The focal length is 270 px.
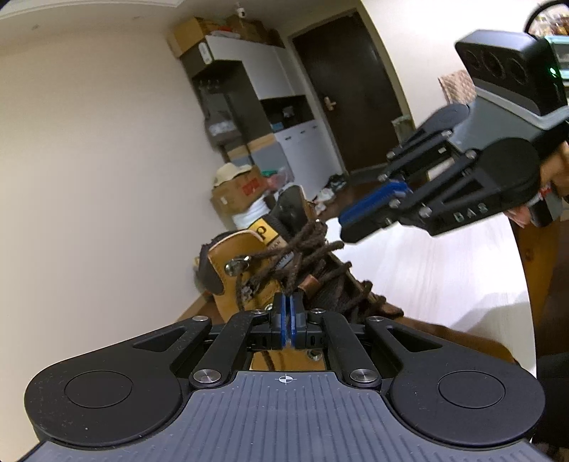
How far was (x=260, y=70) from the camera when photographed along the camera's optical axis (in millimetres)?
2644

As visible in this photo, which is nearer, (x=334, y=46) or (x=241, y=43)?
(x=241, y=43)

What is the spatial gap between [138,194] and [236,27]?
229.1 centimetres

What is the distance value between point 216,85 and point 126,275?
2146mm

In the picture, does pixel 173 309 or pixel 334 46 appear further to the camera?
pixel 334 46

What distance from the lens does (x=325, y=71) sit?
340.3 centimetres

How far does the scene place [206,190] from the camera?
2.348m

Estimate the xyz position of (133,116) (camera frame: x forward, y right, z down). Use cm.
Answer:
(173.2, -119.2, -94.8)

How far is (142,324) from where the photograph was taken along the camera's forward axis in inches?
64.62

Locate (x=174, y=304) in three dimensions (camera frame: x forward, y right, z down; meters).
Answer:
(1.896, -0.840, 0.540)

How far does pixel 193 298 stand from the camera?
6.752 feet

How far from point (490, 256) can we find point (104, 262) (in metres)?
1.900

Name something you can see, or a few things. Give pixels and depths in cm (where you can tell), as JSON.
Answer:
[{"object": "tan leather lace-up boot", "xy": [245, 256]}, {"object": "dark brown braided lace", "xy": [294, 248]}, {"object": "white table", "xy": [426, 269], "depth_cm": 35.2}]

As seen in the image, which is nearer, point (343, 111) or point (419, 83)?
point (419, 83)

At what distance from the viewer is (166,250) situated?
1921 millimetres

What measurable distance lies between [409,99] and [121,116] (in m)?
2.194

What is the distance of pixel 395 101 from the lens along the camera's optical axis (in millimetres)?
3142

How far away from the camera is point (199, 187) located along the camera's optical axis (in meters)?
2.283
